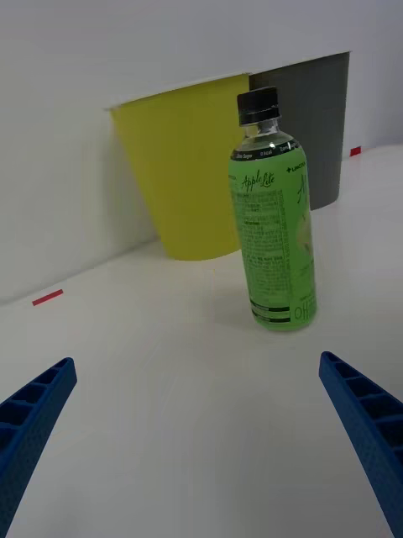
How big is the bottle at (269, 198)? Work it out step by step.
Actual span ≈ 20.2 cm
Edges: (260, 88), (281, 329)
Apparent span = √((281 - 260)² + (329 - 88)²) = 242 px
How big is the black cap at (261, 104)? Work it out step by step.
Actual span ≈ 2.9 cm
Edges: (238, 109), (277, 101)
Apparent span = √((277 - 238)² + (109 - 101)²) = 40 px
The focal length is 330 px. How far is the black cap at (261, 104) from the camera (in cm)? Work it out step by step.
Depth = focal length × actual span / apparent span = 330 × 2.9 / 40 = 23.9 cm
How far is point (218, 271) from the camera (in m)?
0.450
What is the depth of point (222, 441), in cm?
22.3
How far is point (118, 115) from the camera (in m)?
0.411
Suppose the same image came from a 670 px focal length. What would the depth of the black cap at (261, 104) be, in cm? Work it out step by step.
Depth = focal length × actual span / apparent span = 670 × 2.9 / 40 = 48.6 cm
